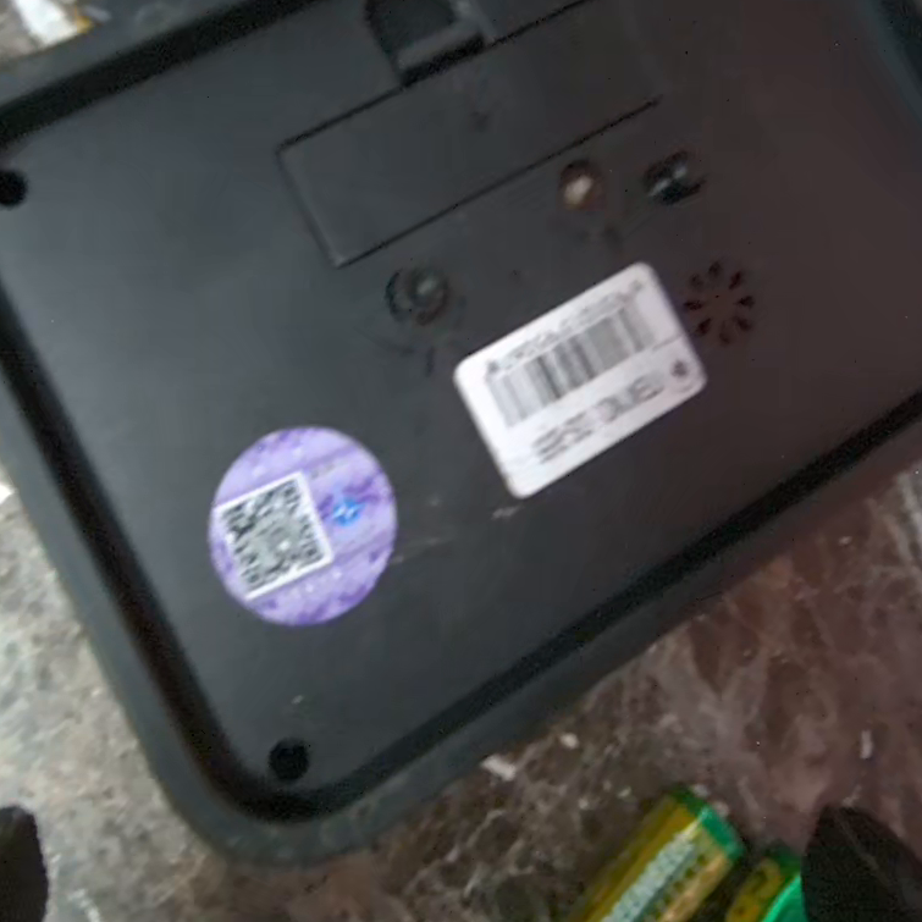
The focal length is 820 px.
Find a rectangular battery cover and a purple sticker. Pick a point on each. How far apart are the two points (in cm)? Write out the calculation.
Rectangular battery cover: at (652, 14), depth: about 12.2 cm
Purple sticker: at (302, 518), depth: about 10.6 cm
Gap in the image plane: about 8.4 cm
Depth gap = 12.2 - 10.6 = 1.6 cm
Distance = sqrt(gap in the image plane^2 + depth gap^2) = sqrt(8.4^2 + 1.6^2) = 8.6 cm
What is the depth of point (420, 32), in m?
0.12
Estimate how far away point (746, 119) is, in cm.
12.3
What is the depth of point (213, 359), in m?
0.11
